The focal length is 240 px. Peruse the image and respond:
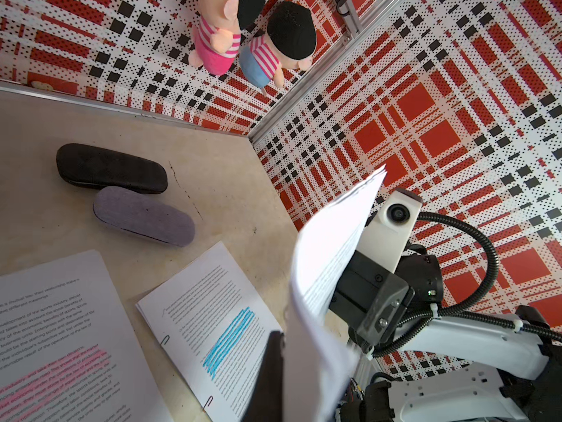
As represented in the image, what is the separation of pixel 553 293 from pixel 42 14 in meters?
1.112

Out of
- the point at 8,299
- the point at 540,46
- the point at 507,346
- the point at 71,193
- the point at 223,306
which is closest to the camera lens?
the point at 8,299

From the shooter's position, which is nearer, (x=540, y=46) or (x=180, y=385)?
(x=180, y=385)

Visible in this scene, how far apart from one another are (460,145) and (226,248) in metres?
0.641

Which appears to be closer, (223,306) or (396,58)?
(223,306)

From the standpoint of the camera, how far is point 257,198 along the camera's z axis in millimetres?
716

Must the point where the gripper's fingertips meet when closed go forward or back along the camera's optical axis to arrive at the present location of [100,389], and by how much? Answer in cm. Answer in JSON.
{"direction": "forward", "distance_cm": 18.9}

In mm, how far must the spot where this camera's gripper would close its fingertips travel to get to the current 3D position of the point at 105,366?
325

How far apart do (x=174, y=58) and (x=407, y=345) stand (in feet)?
2.175

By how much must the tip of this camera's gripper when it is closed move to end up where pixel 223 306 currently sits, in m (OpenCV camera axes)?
(-0.112, 0.123, 0.364)

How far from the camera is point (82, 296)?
1.018 ft

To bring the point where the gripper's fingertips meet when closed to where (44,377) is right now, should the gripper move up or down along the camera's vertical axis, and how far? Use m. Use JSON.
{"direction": "down", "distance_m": 0.117}

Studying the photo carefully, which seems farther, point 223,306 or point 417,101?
point 417,101

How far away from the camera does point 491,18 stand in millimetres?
547

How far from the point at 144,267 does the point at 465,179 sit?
0.761m

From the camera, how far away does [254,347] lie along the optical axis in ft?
1.529

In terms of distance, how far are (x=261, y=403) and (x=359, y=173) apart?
754 mm

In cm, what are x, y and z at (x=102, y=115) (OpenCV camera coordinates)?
(-34.4, -17.2, 45.8)

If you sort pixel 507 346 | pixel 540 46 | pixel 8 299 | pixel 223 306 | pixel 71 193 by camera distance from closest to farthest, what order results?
pixel 8 299
pixel 507 346
pixel 71 193
pixel 223 306
pixel 540 46

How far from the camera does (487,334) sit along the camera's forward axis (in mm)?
318

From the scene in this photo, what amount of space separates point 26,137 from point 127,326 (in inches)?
11.64

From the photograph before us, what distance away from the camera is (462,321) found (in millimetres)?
327

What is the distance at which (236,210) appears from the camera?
621 millimetres

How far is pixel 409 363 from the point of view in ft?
2.462

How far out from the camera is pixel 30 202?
12.40 inches

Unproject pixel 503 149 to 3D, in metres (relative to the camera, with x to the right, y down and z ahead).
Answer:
(0.543, -0.141, 0.568)

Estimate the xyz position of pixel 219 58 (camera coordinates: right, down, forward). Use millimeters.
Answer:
(-106, -245, 406)
